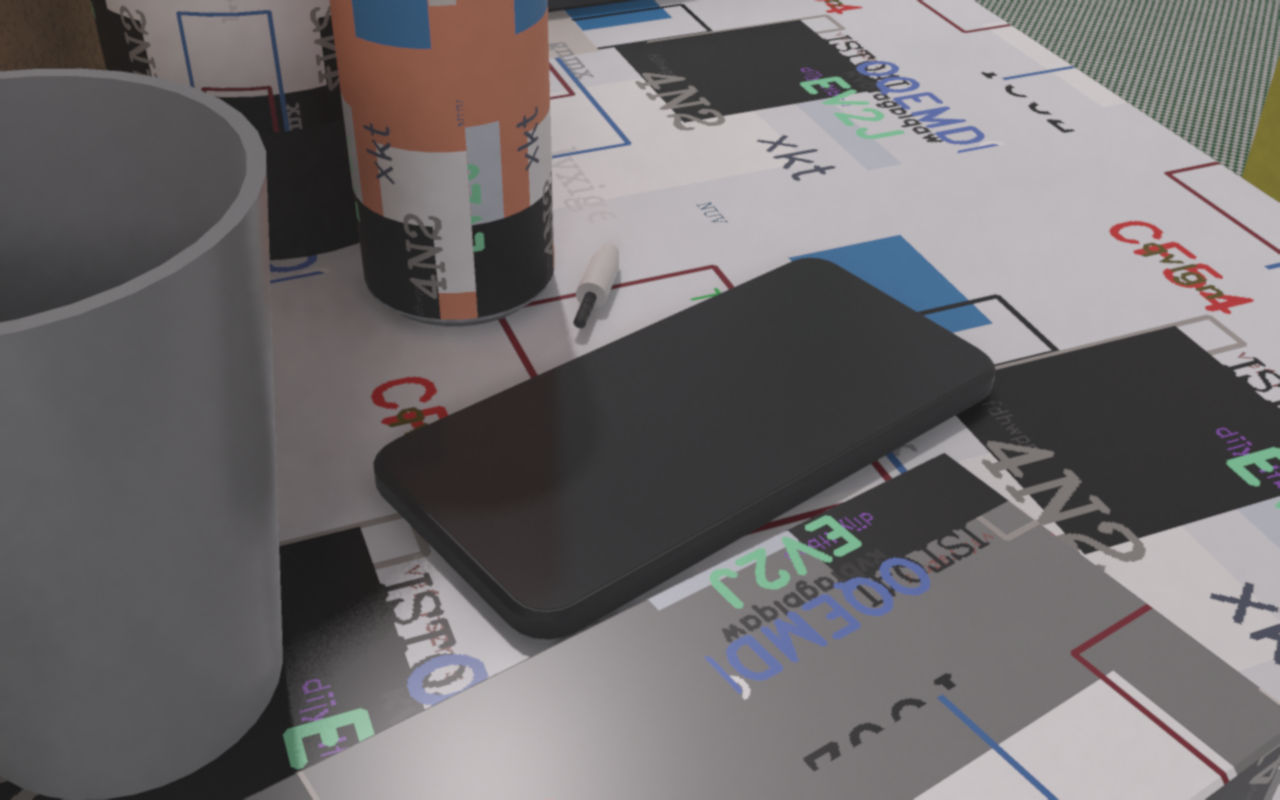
Q1. Depth estimate for the plug at pixel (596,282), please. [centimetres] Roughly is fine. Digits only.
A1. 38

Q2. Depth estimate for the phone at pixel (674,441), please. [centimetres] Roughly is fine. Digits only.
A2. 33

Q3. Depth estimate for the spot at pixel (833,658), please. [centimetres] Roughly is fine. Digits only.
A3. 19

Q4. Depth estimate for the spot at pixel (487,281), please. [centimetres] Roughly is fine. Digits only.
A4. 37

Q5. Depth estimate for the spot at pixel (553,272), please. [centimetres] Roughly is fine. Digits only.
A5. 39

Q6. Depth estimate for the spot at pixel (405,169), please. [centimetres] Roughly is fine. Digits only.
A6. 35

Q7. distance camera the spot at pixel (1268,219)
[centimetres] Roughly is fine. Digits only.
A7. 43

Q8. Not the pixel distance, the real one: how far is the phone at pixel (674,441) from the plug at pixel (596,282), in centimetres? Roughly is fine. Digits only.
A8. 7

